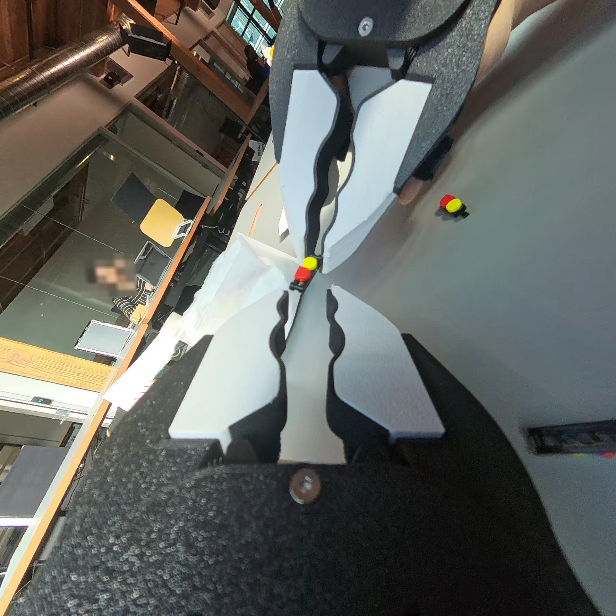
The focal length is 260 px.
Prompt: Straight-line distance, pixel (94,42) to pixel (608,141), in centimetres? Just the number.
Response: 565.0

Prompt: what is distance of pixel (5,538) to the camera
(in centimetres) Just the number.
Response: 242.7

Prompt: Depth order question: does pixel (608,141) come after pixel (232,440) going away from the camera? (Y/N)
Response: Y

